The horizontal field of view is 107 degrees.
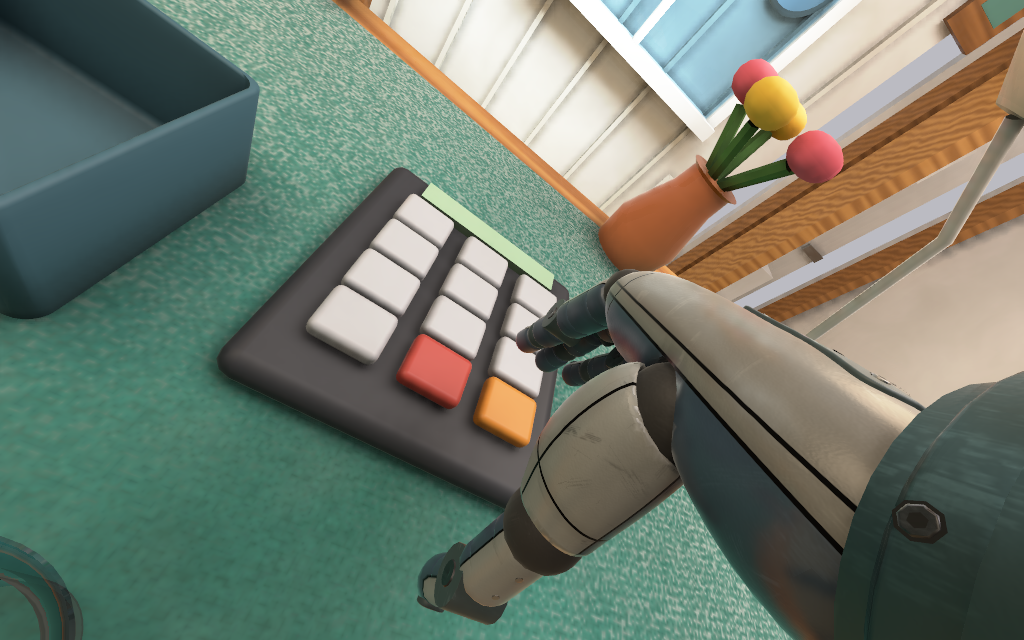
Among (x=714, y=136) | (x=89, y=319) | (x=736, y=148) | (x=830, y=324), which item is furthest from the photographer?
(x=714, y=136)

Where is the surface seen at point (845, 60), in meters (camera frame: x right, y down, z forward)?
(1.361, -1.059, 1.555)

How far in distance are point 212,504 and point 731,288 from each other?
277.3 cm

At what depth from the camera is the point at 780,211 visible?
1875mm

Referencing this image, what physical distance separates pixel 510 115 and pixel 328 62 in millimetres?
1783

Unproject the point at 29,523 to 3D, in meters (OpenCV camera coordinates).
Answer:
(-0.188, 0.079, 0.149)

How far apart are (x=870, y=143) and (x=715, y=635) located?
2.188 meters

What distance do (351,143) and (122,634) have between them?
35.2cm

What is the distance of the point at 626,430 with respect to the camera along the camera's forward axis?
7.7 centimetres

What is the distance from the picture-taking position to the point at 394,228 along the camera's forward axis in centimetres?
28.8

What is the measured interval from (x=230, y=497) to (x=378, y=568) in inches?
3.31

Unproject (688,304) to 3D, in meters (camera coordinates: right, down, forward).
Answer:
(0.041, -0.004, 0.090)

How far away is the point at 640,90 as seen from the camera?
1.778 meters

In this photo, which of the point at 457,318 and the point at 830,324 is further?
the point at 830,324

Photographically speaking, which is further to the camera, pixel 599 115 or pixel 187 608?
pixel 599 115

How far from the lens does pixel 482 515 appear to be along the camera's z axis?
25.7 centimetres

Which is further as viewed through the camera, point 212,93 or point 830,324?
point 830,324

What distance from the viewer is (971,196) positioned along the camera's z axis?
0.379m

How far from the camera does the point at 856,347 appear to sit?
1.997 meters

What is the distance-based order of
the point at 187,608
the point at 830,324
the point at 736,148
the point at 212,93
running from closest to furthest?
the point at 187,608, the point at 212,93, the point at 736,148, the point at 830,324

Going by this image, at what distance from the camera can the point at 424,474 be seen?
0.812ft

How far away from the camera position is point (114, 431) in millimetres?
174

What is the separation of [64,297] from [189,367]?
5.9 centimetres
